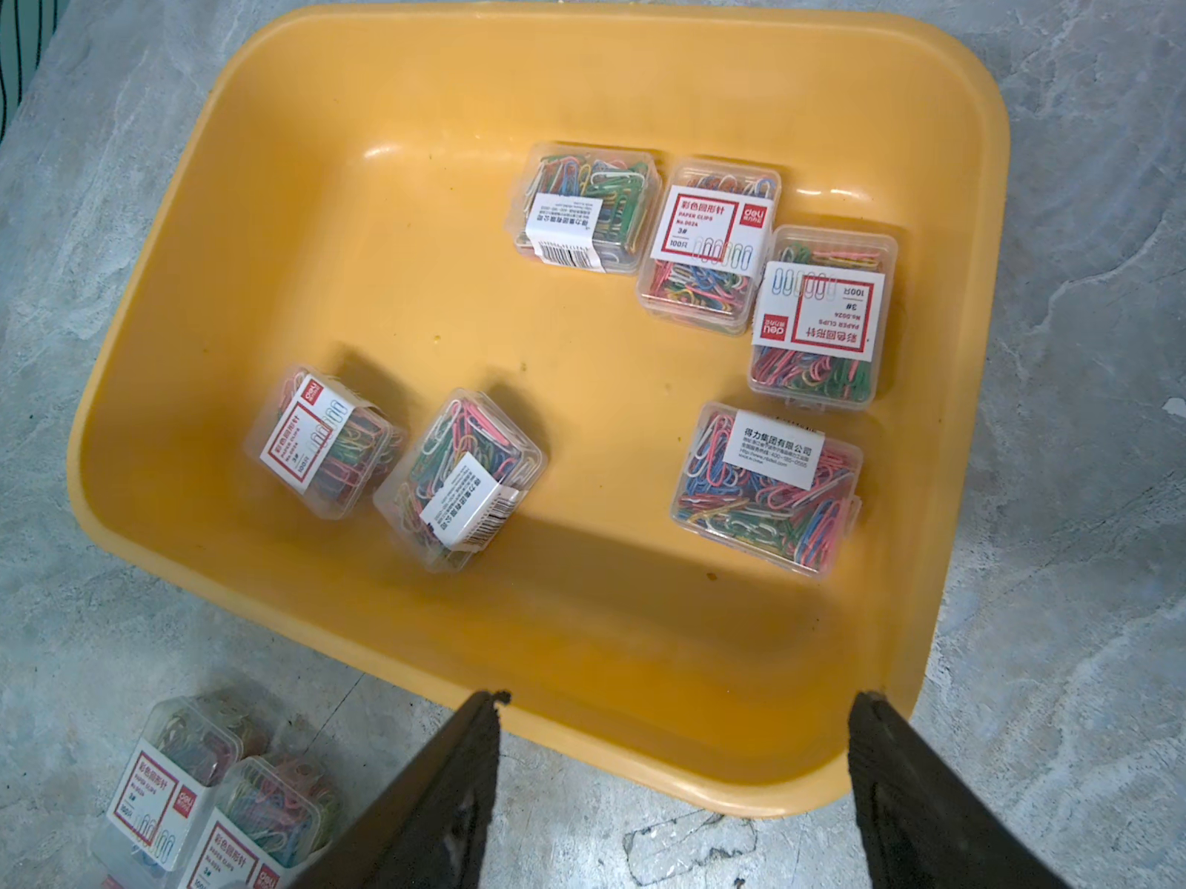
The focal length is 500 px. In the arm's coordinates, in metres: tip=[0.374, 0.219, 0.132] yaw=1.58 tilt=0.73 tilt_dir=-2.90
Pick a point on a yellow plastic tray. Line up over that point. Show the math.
Yellow plastic tray: at (680, 664)
Going straight down, the gripper lands at: (728, 641)
Gap right in the picture ≈ -0.020 m
Gap up in the picture ≈ -0.010 m
Picture right, in the arm's axes = (cos(yaw), sin(yaw)) = (cos(1.58), sin(1.58)) = (-0.009, 1.000)
Picture up, in the arm's axes = (-sin(yaw), cos(yaw)) = (-1.000, -0.009)
Move = gap right × picture right + gap up × picture up = -0.020 × (-0.009, 1.000) + (-0.010) × (-1.000, -0.009) = (0.010, -0.020) m
Target = tip + move = (0.374, 0.219) + (0.010, -0.020) = (0.384, 0.199) m
Distance to move = √(0.010² + (-0.020)²) = 0.022 m
Lined up to begin with (within 0.02 m)? 0.022 ≥ 0.02, so no
